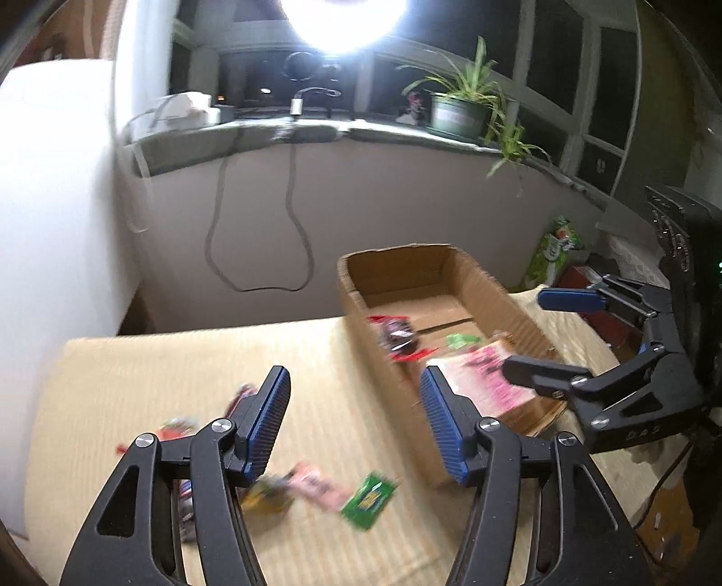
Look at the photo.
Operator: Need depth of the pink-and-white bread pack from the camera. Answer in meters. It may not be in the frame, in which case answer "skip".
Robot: 0.227 m.
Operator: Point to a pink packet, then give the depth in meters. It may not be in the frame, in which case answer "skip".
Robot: <315, 489>, 0.176 m
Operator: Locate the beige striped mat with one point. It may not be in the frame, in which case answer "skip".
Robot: <135, 383>
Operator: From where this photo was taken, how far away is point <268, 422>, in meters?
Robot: 0.085 m.
